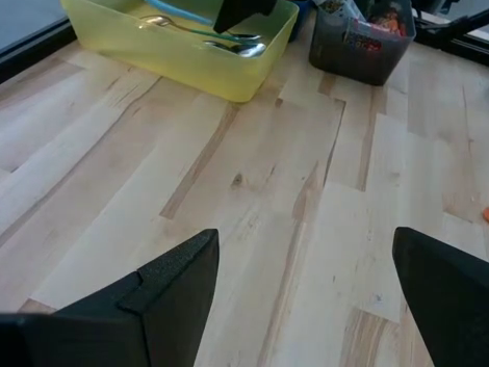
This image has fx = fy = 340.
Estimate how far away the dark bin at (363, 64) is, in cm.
46.3
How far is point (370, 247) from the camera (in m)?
0.31
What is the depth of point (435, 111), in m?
0.49
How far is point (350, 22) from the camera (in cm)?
45.0
